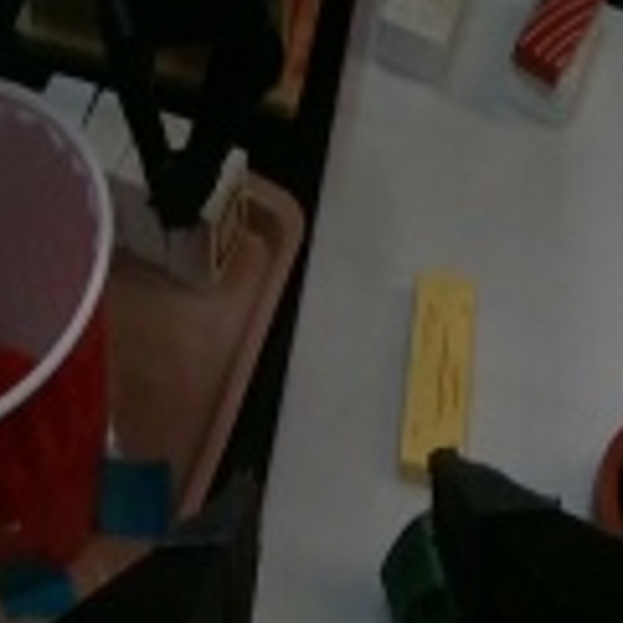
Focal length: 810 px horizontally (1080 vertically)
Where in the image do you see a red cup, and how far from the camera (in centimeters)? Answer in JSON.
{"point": [54, 450], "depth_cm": 18.0}

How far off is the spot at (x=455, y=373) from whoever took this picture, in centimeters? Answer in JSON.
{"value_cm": 24.9}

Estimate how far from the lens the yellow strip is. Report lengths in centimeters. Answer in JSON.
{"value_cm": 25.1}

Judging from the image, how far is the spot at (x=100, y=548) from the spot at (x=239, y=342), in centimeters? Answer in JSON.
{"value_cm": 6.4}

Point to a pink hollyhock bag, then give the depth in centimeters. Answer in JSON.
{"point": null, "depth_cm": null}

